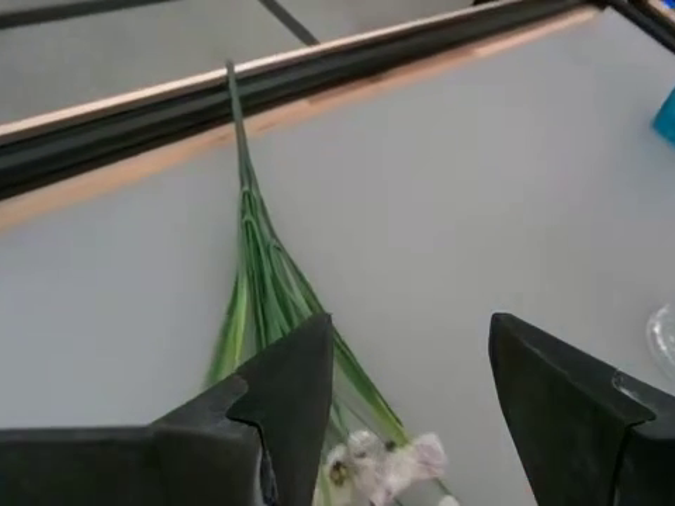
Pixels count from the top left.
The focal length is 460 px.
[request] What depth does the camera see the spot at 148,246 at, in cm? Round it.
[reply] 24 cm
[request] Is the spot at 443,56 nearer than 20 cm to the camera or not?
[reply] no
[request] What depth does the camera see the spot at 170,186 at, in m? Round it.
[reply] 0.26 m
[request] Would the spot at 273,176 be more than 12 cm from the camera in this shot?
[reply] yes
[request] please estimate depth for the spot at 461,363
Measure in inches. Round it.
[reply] 10 in
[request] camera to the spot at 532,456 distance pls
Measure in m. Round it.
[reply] 0.08 m
